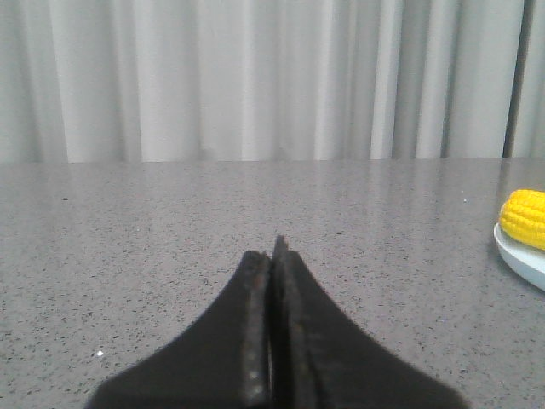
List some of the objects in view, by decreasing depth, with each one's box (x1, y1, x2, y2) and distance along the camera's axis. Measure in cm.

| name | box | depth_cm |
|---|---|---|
| white curtain | [0, 0, 545, 163] | 70.8 |
| yellow corn | [499, 189, 545, 251] | 37.9 |
| white plate | [494, 223, 545, 291] | 32.7 |

